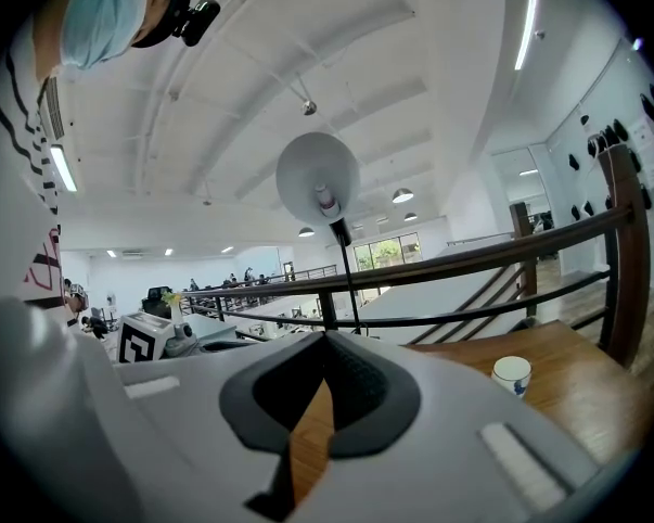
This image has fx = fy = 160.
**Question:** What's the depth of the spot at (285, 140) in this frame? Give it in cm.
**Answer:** Looks like 308.8 cm.

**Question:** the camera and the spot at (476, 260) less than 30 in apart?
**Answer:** yes

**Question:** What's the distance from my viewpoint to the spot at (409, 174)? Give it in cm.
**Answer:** About 471.9 cm.

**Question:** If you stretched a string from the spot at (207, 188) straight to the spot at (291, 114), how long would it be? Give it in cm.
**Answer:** Around 308.5 cm.

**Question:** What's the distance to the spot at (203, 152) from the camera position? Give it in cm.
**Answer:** Close to 266.8 cm.

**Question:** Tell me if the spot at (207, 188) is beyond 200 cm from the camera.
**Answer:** yes

